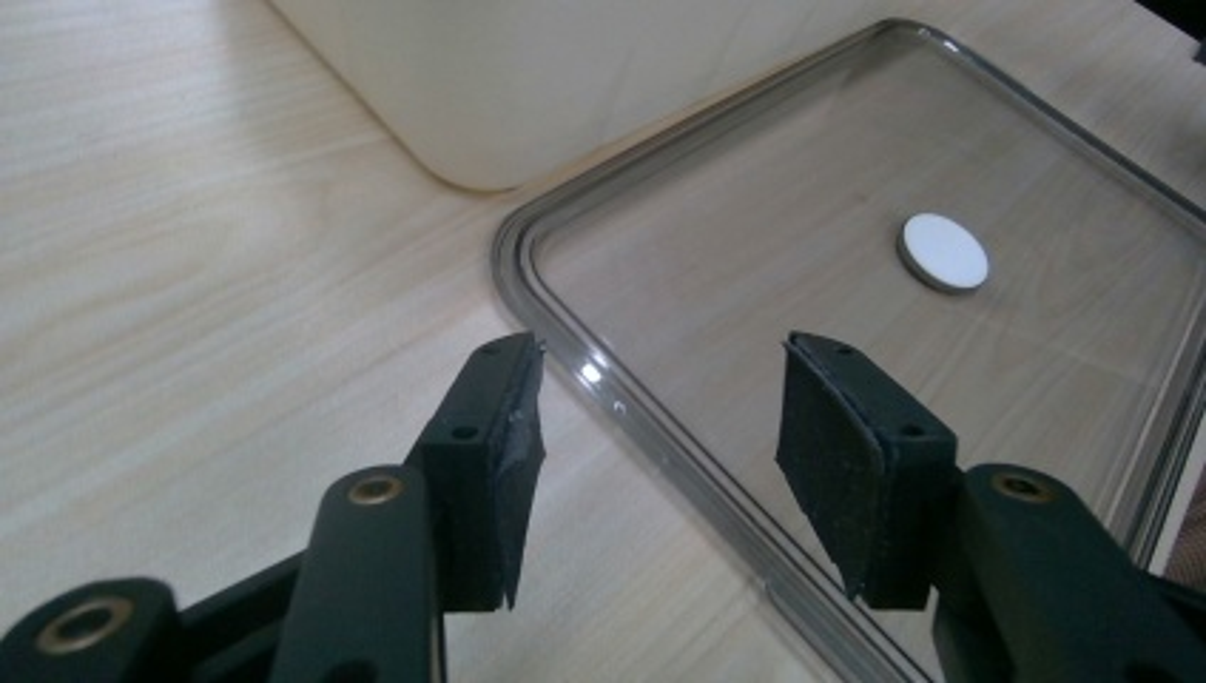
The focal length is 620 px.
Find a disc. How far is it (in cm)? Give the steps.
Position in the image: (945, 251)
Edge pixels: (907, 219), (977, 289)
Size in pixels = √((977 − 907)² + (289 − 219)²) = 99 px
True size ≈ 3.7 cm
Distance = focal length × true size ÷ size in pixels = 620 × 3.7 ÷ 99 = 23.2 cm
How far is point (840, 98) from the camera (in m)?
0.286
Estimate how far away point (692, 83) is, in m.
0.229
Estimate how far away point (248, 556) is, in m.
0.136
